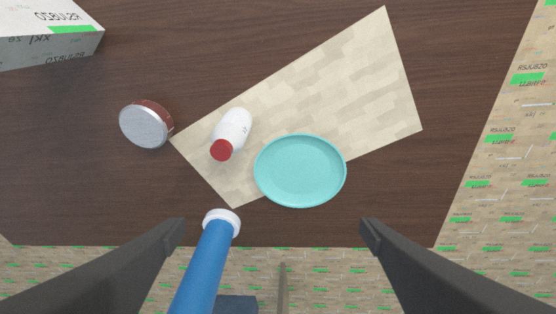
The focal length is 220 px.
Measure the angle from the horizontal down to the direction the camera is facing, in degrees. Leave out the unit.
58
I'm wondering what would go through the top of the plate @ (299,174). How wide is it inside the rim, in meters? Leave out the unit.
0.174
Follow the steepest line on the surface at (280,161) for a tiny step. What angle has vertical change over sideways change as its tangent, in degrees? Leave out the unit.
0
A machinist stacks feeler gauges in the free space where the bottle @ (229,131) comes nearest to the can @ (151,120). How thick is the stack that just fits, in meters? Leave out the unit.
0.098
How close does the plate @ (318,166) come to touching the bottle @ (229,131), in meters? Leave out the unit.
0.039
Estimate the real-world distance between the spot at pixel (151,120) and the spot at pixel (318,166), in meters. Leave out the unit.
0.313
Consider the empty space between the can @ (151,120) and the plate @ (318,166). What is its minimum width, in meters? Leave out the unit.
0.164
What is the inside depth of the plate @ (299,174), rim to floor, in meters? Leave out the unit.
0.012
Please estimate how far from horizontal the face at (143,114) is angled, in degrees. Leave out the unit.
0
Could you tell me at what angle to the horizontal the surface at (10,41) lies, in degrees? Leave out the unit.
90
